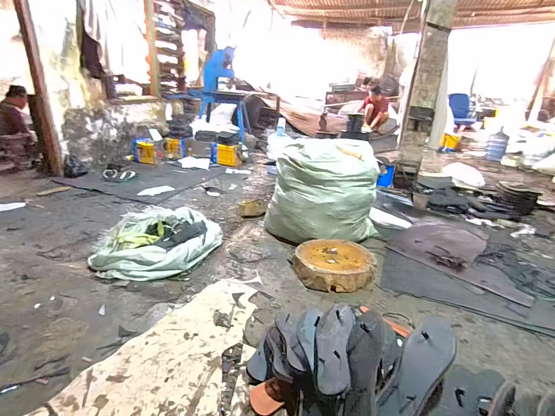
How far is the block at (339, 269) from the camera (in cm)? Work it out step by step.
Opposite edges: (292, 261), (376, 268)
Real span ≈ 40.2 cm
Span in pixels = sqrt((376 - 292)^2 + (268 - 261)^2) = 84 px
Focal length ≈ 300 px
Depth = focal length * real span / span in pixels = 300 * 40.2 / 84 = 143.6 cm
